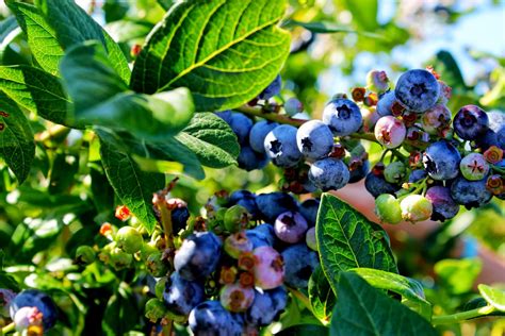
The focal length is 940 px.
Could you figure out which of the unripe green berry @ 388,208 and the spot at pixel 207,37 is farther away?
The unripe green berry @ 388,208.

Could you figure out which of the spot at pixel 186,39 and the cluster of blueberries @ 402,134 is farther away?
The cluster of blueberries @ 402,134.

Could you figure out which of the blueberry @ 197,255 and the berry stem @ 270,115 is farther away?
The berry stem.

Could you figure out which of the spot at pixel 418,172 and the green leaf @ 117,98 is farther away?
The spot at pixel 418,172.

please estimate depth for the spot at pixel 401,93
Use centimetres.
Around 32.7 centimetres.

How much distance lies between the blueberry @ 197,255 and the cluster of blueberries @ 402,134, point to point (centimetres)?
Around 9.2 centimetres.

